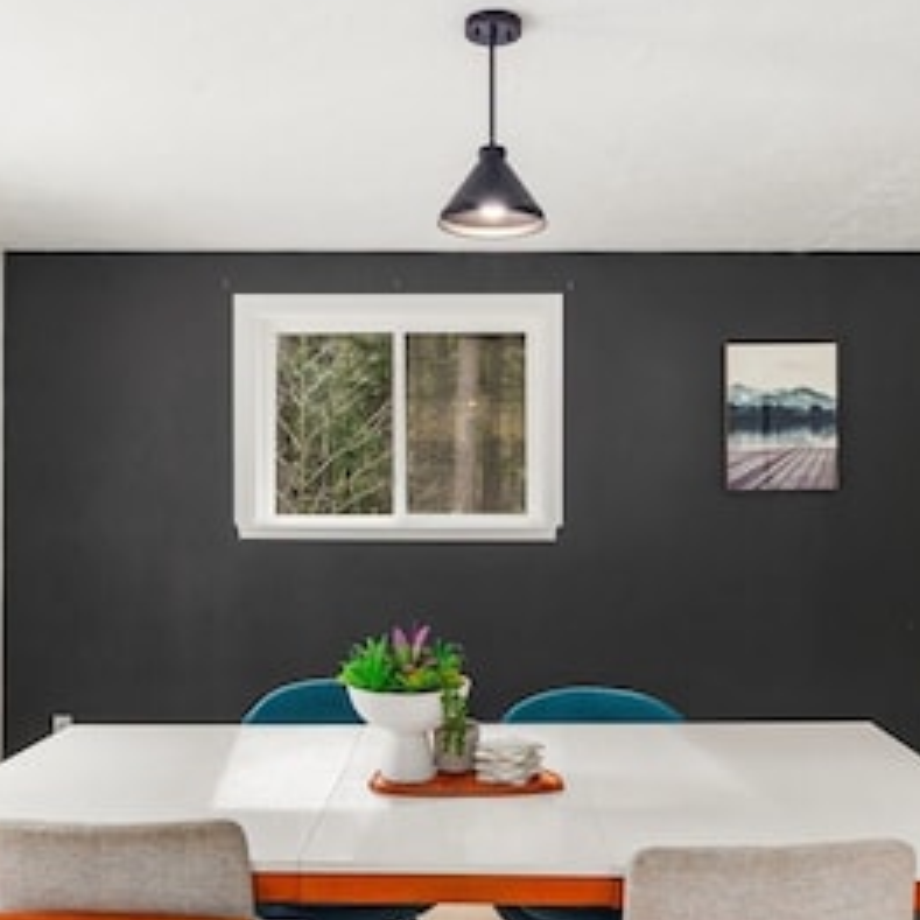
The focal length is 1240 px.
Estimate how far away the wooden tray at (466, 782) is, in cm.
248.6
